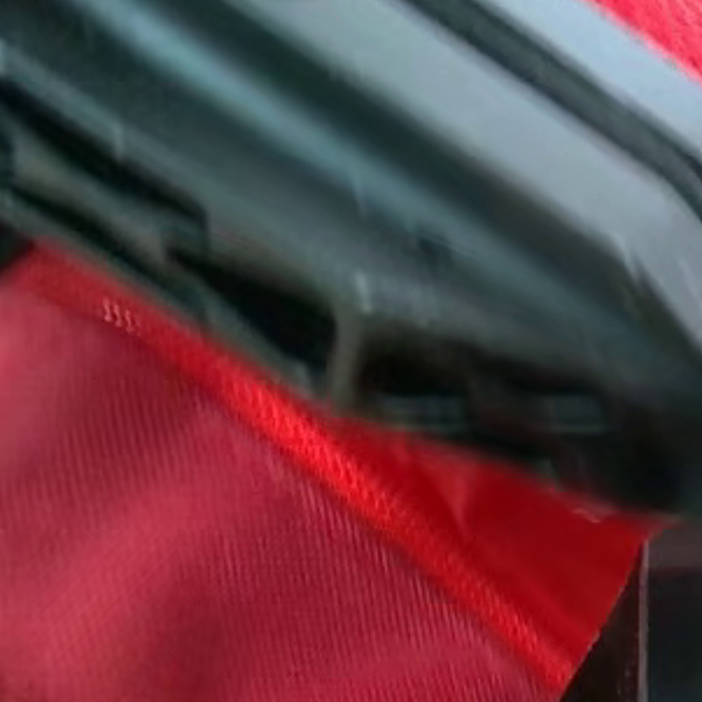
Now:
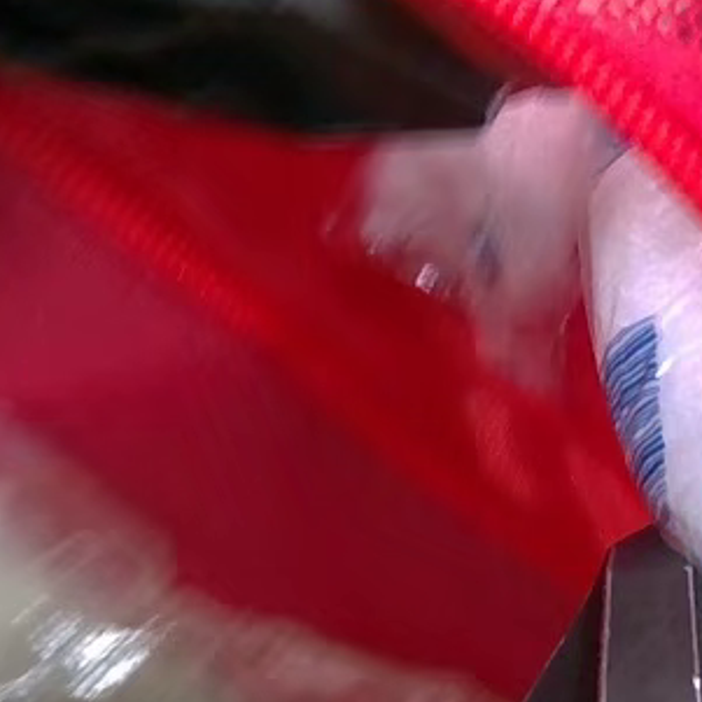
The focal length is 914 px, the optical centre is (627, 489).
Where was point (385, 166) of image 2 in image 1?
out of view
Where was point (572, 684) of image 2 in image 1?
on the gripper
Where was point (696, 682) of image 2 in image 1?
on the gripper
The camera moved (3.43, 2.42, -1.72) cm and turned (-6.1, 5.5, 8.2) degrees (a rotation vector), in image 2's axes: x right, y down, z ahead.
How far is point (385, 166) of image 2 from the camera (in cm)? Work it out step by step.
Same point in image 1: out of view, so can't triangulate
Depth by eye ≈ 11.7 cm
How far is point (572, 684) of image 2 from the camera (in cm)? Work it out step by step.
Same point in image 1: it moves with the camera, so can't triangulate
Depth by eye ≈ 6.8 cm
